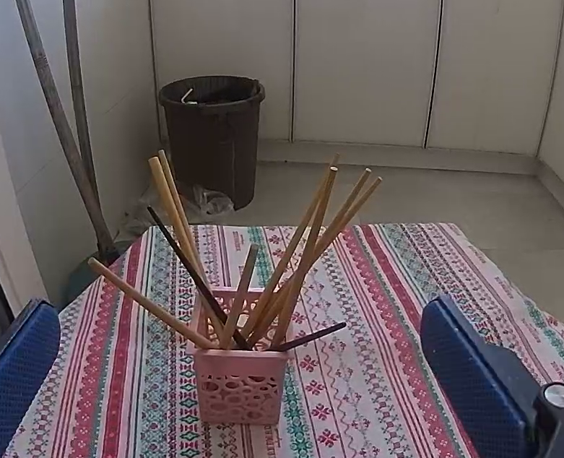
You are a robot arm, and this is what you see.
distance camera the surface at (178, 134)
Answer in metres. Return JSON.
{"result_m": 1.018}
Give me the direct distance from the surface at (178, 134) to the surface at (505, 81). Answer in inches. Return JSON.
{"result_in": 37.2}
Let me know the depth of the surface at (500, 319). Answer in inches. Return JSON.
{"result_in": 18.2}
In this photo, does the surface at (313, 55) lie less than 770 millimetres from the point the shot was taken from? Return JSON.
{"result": false}
